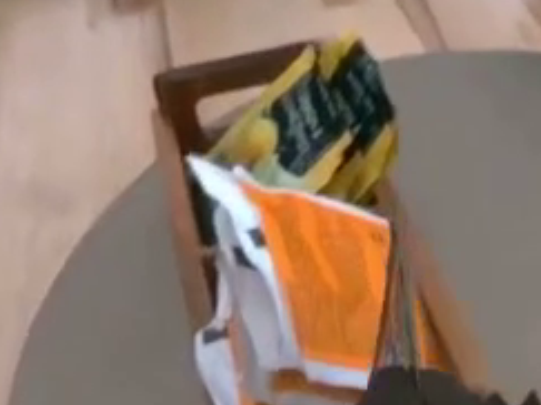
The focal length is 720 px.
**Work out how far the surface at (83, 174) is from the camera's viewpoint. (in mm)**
around 354 millimetres

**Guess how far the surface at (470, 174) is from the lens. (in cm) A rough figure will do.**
around 32 centimetres

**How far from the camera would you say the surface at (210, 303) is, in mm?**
around 225 millimetres

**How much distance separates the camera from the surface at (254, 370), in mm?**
around 179 millimetres

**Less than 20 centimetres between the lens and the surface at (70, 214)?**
no

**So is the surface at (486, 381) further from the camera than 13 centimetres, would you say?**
yes

